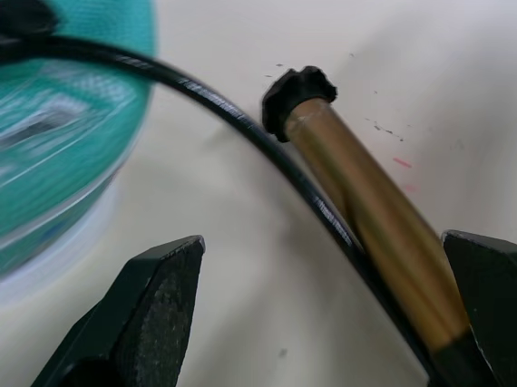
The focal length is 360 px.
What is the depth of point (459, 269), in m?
0.09
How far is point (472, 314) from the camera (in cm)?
8.6
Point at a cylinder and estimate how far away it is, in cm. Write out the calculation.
Pixel: (380, 211)
Opposite edges: (360, 241), (412, 204)
Span in the image = √((412 − 360)² + (241 − 204)²) = 64 px
True span ≈ 2.7 cm
Distance = focal length × true span / span in the image = 360 × 2.7 / 64 = 15.2 cm
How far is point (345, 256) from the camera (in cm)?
16.7
